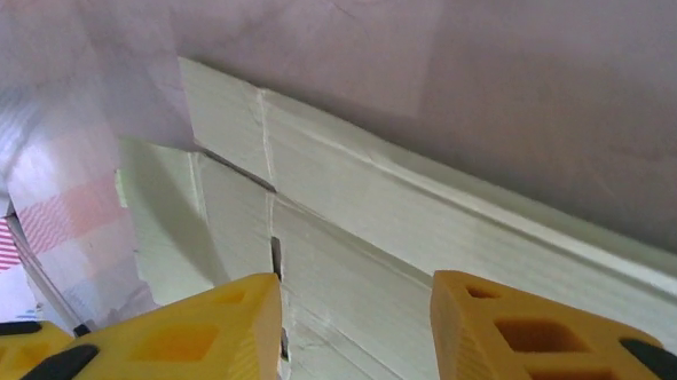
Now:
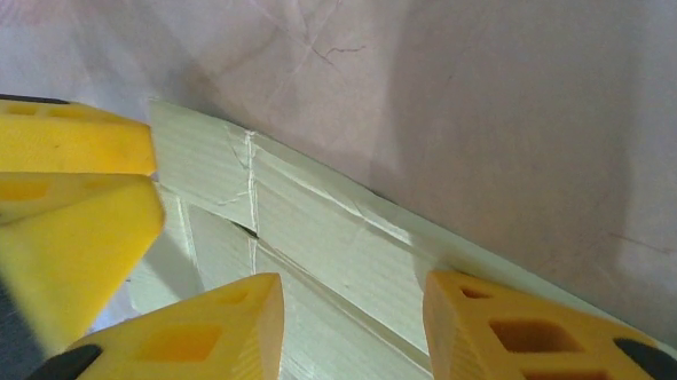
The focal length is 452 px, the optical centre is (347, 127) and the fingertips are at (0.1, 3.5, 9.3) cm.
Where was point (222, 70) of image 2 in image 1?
[242, 30]
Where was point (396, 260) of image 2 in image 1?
[410, 201]
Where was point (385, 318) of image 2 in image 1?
[402, 254]
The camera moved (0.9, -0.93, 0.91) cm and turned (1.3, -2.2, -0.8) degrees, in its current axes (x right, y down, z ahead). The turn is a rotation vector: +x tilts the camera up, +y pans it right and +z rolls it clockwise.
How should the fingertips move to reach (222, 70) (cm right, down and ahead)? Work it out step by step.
Match in image 1: (242, 30)
Lens distortion: small
With the camera's turn undone = (242, 30) rotated by (-1.3, 2.2, 0.8) degrees = (262, 40)
Shift in x = 262 - 222 = 40 px
Pixels from centre = 262 - 347 = -85 px
Depth = (focal length * move right - pixels from centre * move ahead) / shift = (452 * 0.9 - (-85) * 0.91) / 40 = (406.8 - (-77.35)) / 40 = 484.15 / 40 = 12.1 cm
Right of the camera = (x - centre x) * depth / focal length = (222 - 347) * 12.1 / 452 = -3.3 cm
Down from the camera = (y - centre y) * depth / focal length = (70 - 127) * 12.1 / 452 = -1.5 cm
Offset = (right, down, depth) - fingertips = (-3.3, -1.5, 12.1) - (0.1, 3.5, 9.3) = (-3.4, -5.0, 2.8) cm
Between the fingers? no
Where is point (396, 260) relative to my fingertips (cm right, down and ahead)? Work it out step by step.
Match in image 1: (410, 201)
Lens distortion: small
With the camera's turn undone = (410, 201) rotated by (-1.3, 2.2, 0.8) degrees = (427, 213)
Shift in y = 213 - 260 = -47 px
Pixels from centre = 213 - 127 = 86 px
Depth = (focal length * move down - pixels from centre * move ahead) / shift = (452 * (-0.93) - 86 * 0.91) / (-47) = (-420.36 - 78.26) / (-47) = -498.62 / (-47) = 10.6 cm
Right of the camera = (x - centre x) * depth / focal length = (396 - 347) * 10.6 / 452 = 1.1 cm
Down from the camera = (y - centre y) * depth / focal length = (260 - 127) * 10.6 / 452 = 3.1 cm
Offset = (right, down, depth) - fingertips = (1.1, 3.1, 10.6) - (0.1, 3.5, 9.3) = (1.0, -0.4, 1.3) cm
Between the fingers? maybe
